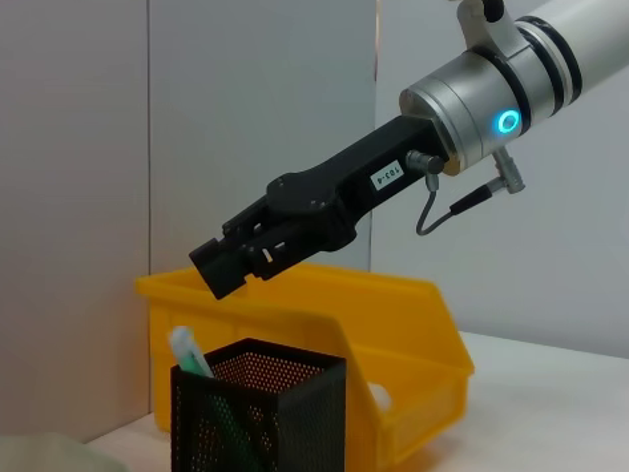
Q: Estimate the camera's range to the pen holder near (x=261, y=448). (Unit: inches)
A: 16.3 inches
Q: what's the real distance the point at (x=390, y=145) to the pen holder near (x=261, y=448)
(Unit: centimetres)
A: 17.6 centimetres
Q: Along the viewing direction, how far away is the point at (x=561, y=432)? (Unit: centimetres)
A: 65.8 centimetres
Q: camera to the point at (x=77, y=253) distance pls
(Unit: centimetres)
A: 57.5 centimetres
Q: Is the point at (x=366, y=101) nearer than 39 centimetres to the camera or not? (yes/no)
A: No
